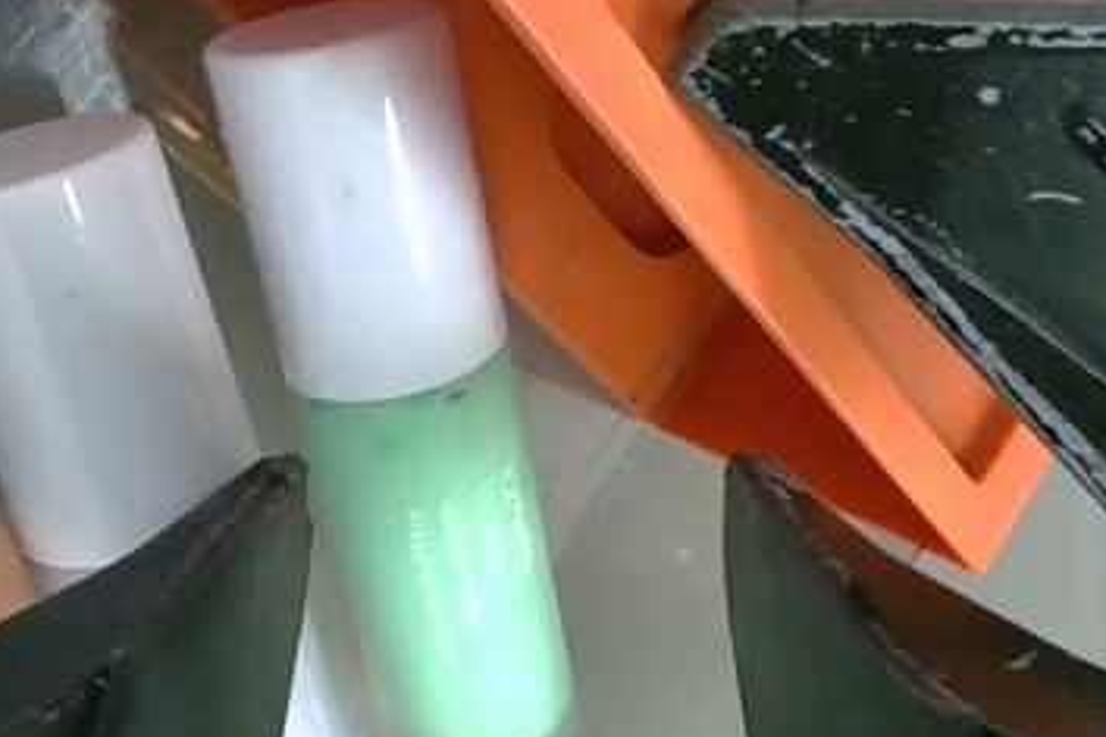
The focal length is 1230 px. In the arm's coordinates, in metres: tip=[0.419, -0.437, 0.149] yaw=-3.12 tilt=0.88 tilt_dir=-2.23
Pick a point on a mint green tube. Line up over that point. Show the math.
Mint green tube: pixel (427, 478)
Where the gripper would land: (450, 455)
Offset right in the image ~ -0.002 m
Offset up in the image ~ -0.003 m
Image right, in the arm's axes = (cos(yaw), sin(yaw)) = (cos(-3.12), sin(-3.12)) = (-1.000, -0.022)
Image up, in the arm's axes = (-sin(yaw), cos(yaw)) = (0.022, -1.000)
Move = offset right * image right + offset up * image up = -0.002 * (-1.000, -0.022) + (-0.003) * (0.022, -1.000) = (0.002, 0.003) m
New position = tip + move = (0.419, -0.437) + (0.002, 0.003) = (0.421, -0.434) m
Length of the move = sqrt(0.002**2 + 0.003**2) = 0.004 m
Already lined up (within 0.02 m)? 0.004 < 0.02, so yes
